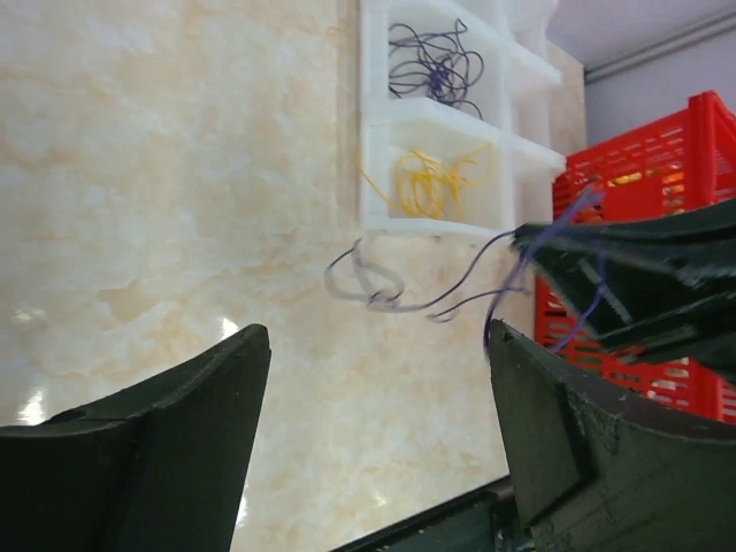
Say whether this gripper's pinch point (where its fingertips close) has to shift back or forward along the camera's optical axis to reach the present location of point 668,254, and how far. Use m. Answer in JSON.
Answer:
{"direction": "forward", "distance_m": 0.075}

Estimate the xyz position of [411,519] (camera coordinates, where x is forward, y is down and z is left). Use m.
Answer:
(0.508, 0.276, -0.042)

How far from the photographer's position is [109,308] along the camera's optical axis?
32.5 cm

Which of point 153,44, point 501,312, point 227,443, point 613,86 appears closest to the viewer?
point 227,443

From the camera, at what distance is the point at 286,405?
41.4 cm

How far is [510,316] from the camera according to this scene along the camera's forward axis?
652mm

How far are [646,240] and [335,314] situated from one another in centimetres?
29.1

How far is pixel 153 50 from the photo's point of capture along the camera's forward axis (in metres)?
0.354

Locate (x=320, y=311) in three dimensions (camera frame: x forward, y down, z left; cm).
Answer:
(44.3, 3.4, 5.3)

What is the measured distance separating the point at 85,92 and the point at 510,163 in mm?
428

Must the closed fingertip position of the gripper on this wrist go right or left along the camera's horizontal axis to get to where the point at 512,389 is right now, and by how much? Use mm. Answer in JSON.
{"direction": "right", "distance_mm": 36}

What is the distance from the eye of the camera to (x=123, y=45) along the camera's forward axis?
13.39 inches

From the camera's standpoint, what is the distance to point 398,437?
0.501 metres

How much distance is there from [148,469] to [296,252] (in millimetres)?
362

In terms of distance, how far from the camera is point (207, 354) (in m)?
0.112

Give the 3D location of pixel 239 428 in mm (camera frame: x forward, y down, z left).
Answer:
(119, 40, 36)

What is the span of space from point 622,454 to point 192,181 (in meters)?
0.371

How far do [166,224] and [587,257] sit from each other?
303 millimetres

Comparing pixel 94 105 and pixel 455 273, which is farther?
pixel 455 273

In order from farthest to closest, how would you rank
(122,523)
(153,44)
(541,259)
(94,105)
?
(153,44)
(94,105)
(541,259)
(122,523)

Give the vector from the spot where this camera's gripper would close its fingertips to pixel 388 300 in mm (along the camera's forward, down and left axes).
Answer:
(352, 8, -15)

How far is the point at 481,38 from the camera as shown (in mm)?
522

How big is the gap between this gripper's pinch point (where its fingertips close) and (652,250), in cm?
16.8

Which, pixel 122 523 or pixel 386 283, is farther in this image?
pixel 386 283

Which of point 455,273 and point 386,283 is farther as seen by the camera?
point 455,273

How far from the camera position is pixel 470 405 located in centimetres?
58.4

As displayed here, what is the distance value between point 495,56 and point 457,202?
0.179m
